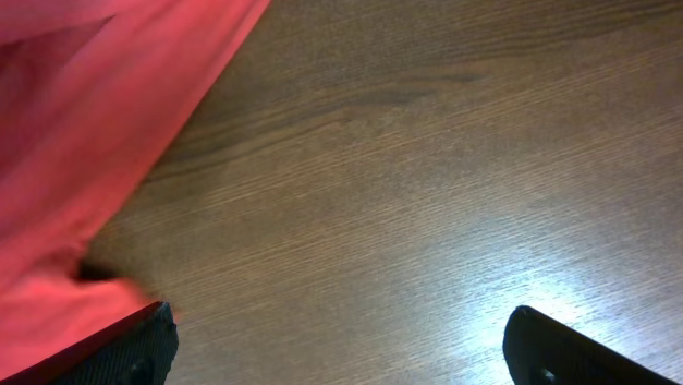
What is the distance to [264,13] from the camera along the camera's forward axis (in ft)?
0.829

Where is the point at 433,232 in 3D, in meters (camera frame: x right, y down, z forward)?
(0.066, 0.029, 0.257)

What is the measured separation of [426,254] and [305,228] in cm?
8.9

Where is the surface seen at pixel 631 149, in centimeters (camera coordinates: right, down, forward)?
(21.9, -3.2, 26.5)

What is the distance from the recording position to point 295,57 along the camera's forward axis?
0.253 meters

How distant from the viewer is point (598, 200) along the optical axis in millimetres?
264

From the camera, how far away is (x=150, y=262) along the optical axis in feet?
0.805

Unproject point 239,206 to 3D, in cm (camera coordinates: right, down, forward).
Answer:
(-7.2, 1.0, 24.9)

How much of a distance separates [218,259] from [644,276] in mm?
316

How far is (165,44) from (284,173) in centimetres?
12.5

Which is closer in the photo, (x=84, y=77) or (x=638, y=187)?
(x=84, y=77)

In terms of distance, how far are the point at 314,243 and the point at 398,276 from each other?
65mm

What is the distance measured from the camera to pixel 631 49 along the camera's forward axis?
26.7cm

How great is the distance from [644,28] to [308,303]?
325 mm

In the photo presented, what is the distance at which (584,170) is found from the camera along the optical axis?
263 mm

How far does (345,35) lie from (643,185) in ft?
0.821

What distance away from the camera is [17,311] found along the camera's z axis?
0.240m

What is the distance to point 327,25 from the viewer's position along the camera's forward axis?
0.255 meters

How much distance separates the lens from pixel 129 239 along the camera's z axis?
24.5 centimetres

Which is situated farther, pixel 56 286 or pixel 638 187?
pixel 638 187
